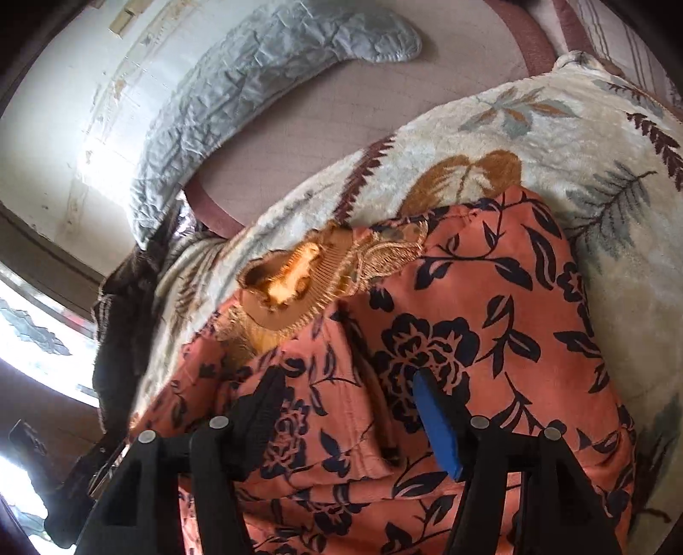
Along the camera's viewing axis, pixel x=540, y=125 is 17cm out.
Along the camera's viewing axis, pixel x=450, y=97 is 28cm out.
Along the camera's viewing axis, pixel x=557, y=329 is 11cm out.
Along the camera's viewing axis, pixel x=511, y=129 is 19cm out.
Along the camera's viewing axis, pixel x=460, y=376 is 14cm out.
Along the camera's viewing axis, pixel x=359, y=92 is 29cm out.
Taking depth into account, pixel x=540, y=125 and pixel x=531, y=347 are 24cm apart.
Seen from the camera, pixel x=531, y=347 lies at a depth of 12cm.
